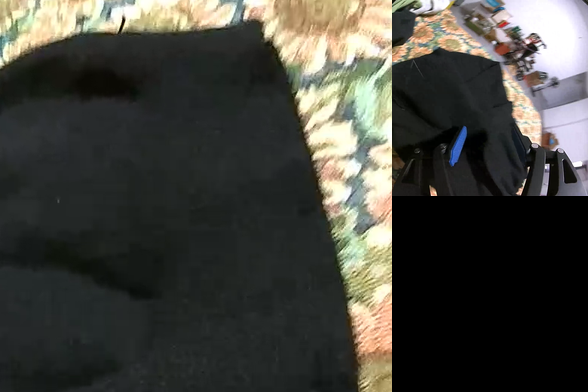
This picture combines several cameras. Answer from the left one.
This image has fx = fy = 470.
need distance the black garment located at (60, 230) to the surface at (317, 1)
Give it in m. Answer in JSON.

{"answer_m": 0.140}

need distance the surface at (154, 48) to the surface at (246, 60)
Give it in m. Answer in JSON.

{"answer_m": 0.036}

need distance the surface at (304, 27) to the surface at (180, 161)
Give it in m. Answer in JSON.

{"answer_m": 0.079}

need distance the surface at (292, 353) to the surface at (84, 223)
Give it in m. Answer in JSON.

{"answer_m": 0.080}

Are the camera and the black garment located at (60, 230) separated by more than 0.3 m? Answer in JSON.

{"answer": false}

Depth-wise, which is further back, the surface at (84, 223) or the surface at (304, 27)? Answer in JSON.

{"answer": "surface at (304, 27)"}

